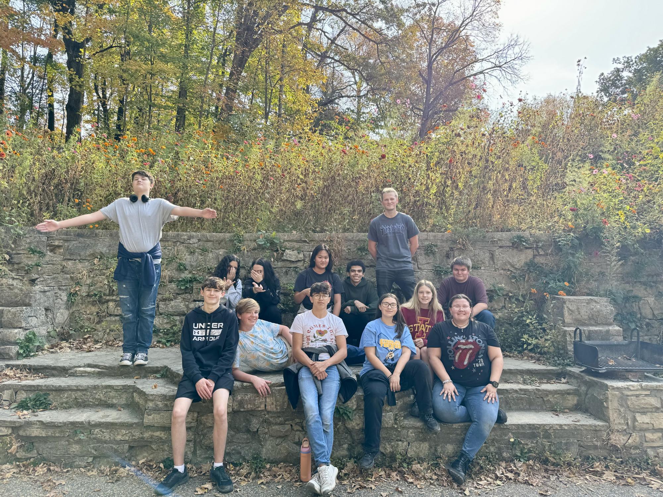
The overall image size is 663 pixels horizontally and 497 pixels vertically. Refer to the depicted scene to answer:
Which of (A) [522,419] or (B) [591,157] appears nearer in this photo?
(A) [522,419]

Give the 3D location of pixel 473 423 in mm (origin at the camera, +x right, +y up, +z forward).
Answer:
(1153, -1423, 3191)

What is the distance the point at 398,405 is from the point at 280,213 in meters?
3.18

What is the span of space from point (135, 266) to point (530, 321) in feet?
14.7

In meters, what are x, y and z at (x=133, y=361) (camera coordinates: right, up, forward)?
(-1.95, -1.11, 3.86)

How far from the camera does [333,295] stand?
4.24 m

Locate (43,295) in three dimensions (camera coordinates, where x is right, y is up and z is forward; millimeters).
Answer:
(-3333, -541, 4543)

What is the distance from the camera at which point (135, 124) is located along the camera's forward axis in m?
11.5

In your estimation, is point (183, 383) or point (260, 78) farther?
point (260, 78)

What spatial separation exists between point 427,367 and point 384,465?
871 mm

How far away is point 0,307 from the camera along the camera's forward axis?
4.26 metres

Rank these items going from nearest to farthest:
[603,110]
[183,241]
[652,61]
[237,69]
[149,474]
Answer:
1. [149,474]
2. [183,241]
3. [603,110]
4. [237,69]
5. [652,61]

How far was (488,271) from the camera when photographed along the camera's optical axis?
16.8 feet

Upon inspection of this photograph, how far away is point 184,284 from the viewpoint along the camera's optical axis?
16.1 feet

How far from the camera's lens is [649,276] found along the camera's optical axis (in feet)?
16.4

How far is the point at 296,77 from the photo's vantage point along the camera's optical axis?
37.2ft

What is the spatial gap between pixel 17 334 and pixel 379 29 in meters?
11.9

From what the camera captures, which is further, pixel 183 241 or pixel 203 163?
pixel 203 163

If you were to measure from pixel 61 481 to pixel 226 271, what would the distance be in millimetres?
2168

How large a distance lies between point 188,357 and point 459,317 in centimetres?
231

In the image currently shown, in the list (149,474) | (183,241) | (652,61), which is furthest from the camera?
(652,61)

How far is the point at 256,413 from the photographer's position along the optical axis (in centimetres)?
332

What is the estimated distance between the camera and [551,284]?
4902 mm
